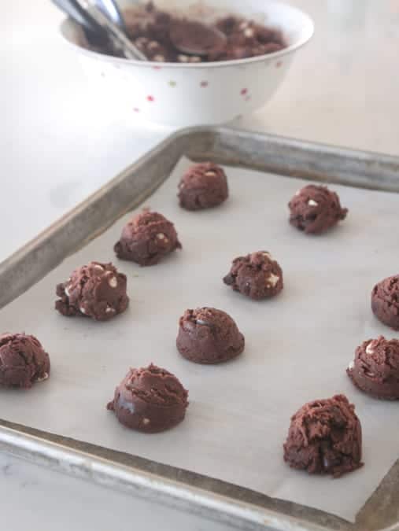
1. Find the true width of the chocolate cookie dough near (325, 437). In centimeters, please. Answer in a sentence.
The real width of the chocolate cookie dough near (325, 437) is roughly 4.3 cm.
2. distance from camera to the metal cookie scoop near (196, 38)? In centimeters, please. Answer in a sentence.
From where the picture was taken, the metal cookie scoop near (196, 38) is about 108.5 cm away.
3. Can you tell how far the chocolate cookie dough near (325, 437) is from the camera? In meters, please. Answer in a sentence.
Seen from the camera, the chocolate cookie dough near (325, 437) lies at a depth of 0.717 m.
